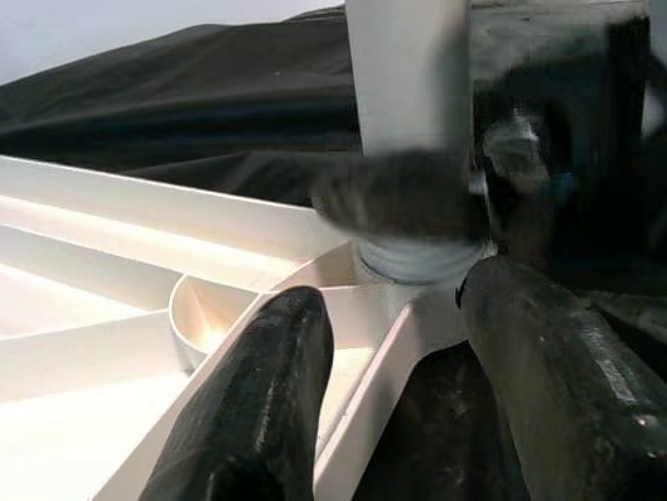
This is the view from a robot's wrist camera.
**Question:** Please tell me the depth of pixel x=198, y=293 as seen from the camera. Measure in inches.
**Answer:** 7.3 in

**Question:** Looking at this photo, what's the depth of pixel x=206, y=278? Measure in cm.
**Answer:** 18.3 cm

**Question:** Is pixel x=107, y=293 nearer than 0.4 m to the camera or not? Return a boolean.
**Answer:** true

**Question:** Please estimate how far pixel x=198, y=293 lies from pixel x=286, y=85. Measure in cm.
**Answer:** 20.8 cm

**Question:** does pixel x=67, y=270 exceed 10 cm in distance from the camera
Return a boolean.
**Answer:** true

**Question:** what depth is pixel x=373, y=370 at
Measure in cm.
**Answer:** 14.9 cm

